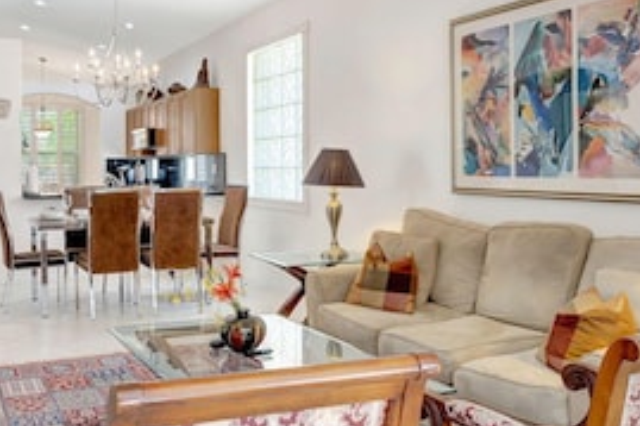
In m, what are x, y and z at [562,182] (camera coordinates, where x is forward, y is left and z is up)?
(3.63, -1.19, 0.17)

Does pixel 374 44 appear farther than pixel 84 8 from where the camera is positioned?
No

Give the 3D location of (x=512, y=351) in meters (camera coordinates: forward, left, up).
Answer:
(3.09, -0.79, -0.59)

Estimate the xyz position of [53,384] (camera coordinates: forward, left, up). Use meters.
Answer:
(3.58, 1.51, -0.96)

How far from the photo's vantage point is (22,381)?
11.8ft

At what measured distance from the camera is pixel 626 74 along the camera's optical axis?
3315 mm

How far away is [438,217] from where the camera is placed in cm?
416

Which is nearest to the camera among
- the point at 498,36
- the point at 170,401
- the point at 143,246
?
the point at 170,401

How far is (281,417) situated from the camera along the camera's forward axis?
3.46 ft

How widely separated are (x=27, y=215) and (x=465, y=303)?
623 cm

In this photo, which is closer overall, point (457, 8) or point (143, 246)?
point (457, 8)

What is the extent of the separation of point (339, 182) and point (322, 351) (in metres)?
1.96

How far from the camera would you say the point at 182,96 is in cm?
812

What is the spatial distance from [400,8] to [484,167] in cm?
136

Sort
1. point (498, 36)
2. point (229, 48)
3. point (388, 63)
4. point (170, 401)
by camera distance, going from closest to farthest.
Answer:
1. point (170, 401)
2. point (498, 36)
3. point (388, 63)
4. point (229, 48)

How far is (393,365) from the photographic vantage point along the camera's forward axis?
112 centimetres

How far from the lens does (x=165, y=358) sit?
2532 mm

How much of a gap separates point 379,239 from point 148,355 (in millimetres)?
2017

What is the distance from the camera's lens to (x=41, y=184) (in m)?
11.7

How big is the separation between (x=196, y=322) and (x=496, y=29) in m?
2.33

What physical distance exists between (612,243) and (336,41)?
2.86 meters

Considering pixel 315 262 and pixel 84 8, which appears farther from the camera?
pixel 84 8

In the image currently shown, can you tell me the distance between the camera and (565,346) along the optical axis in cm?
275
